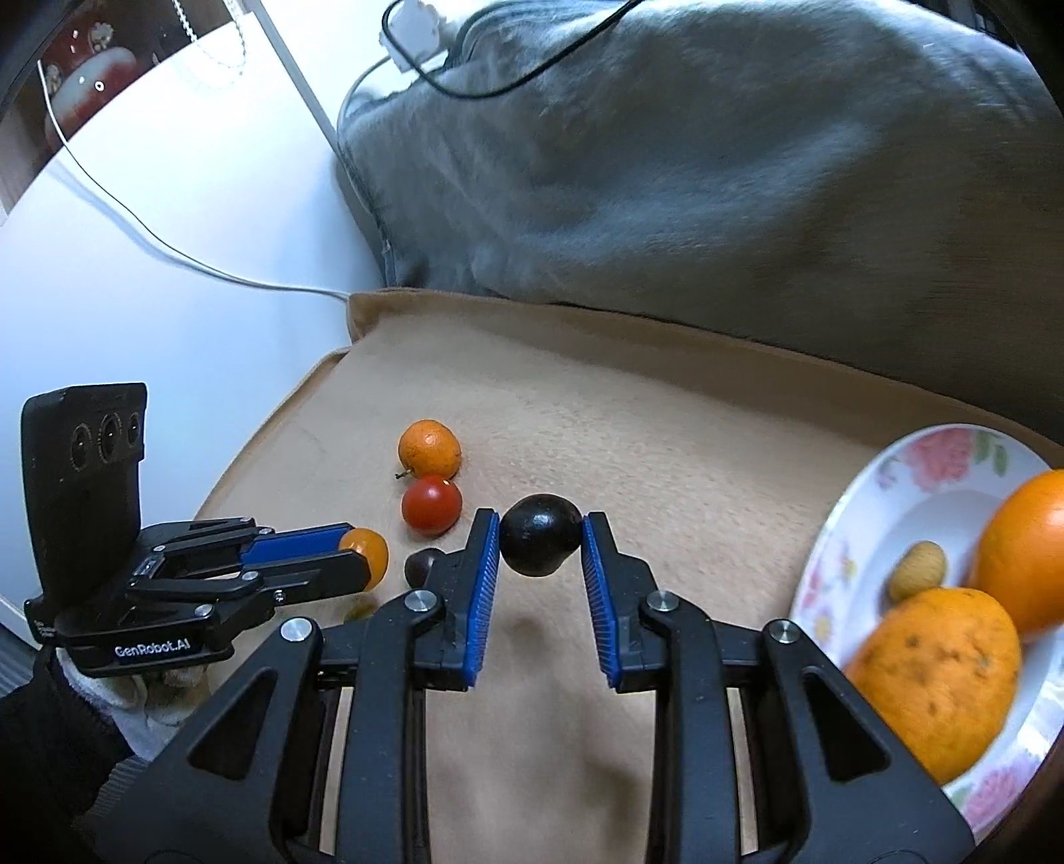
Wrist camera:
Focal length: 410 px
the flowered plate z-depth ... 11.2 centimetres.
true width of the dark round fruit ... 2.8 centimetres.
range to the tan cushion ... 19.9 centimetres.
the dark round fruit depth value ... 11.8 centimetres.
